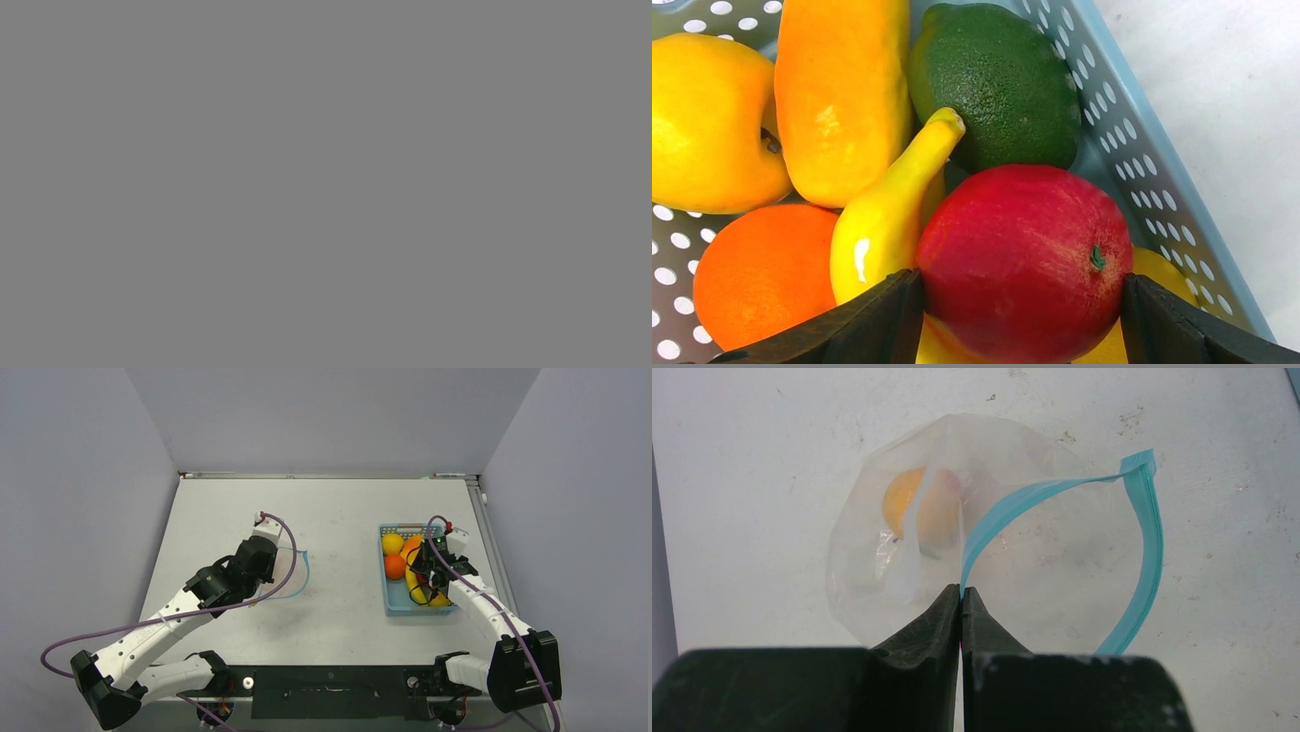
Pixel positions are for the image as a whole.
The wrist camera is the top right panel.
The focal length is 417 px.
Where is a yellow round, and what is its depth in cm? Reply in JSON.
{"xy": [695, 124], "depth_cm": 15.8}
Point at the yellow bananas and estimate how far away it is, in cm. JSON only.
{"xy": [886, 210], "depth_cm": 14.8}
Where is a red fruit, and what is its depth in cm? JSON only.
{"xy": [1021, 238], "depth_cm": 12.7}
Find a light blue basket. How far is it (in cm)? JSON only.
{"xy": [1164, 192], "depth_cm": 15.2}
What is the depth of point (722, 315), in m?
0.161
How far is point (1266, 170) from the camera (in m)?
0.219
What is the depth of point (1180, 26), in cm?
21.3
